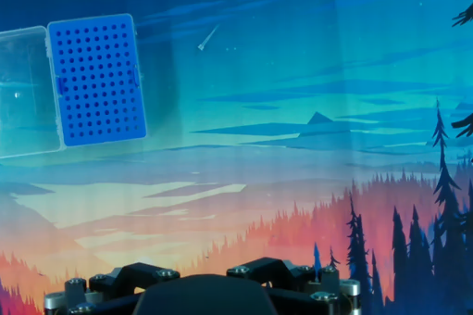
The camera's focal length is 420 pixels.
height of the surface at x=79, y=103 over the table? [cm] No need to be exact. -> Its height is 3 centimeters.
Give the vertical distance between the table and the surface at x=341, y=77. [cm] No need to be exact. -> Its height is 0 centimeters.
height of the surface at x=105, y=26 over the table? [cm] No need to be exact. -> Its height is 3 centimeters.
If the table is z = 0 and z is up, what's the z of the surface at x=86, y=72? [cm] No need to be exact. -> Its height is 3 centimeters.
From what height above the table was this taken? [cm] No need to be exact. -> It's 44 centimeters up.
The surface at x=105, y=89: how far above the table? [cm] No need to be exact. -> It's 3 centimeters up.
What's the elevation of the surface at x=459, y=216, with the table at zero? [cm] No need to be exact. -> It's 0 centimeters up.
